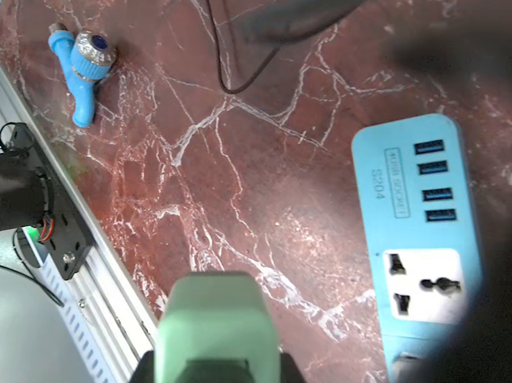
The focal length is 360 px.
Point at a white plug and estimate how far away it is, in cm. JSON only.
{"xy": [422, 271], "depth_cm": 18.1}
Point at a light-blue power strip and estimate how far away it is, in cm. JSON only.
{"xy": [408, 153], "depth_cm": 18.2}
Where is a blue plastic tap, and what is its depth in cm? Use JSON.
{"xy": [87, 55], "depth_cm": 33.5}
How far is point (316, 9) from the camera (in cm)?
23.8
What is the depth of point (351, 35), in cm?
22.5
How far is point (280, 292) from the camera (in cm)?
26.4
